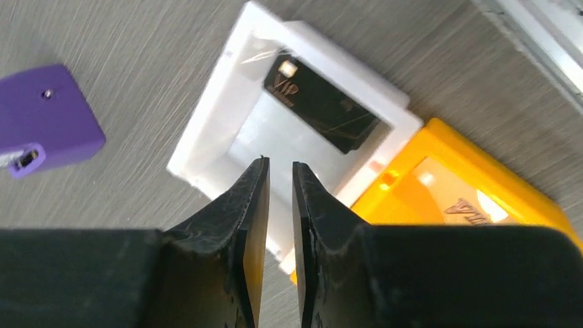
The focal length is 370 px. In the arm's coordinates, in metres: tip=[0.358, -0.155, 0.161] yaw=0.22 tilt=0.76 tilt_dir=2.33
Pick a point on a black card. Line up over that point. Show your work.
Black card: at (341, 119)
Spot straight below the gripper: (359, 110)
Error right in the picture ≈ -0.013 m
Error up in the picture ≈ -0.008 m
Picture right, in the arm's axes = (cos(yaw), sin(yaw)) = (cos(0.22), sin(0.22)) = (0.976, 0.218)
Picture up, in the arm's axes = (-sin(yaw), cos(yaw)) = (-0.218, 0.976)
Move = error right × picture right + error up × picture up = -0.013 × (0.976, 0.218) + (-0.008) × (-0.218, 0.976) = (-0.011, -0.011) m
New position = tip + move = (0.358, -0.155) + (-0.011, -0.011) = (0.347, -0.166) m
Length of the move = √((-0.011)² + (-0.011)²) = 0.016 m
Lined up before moving (within 0.02 m)? 0.016 < 0.02, so yes
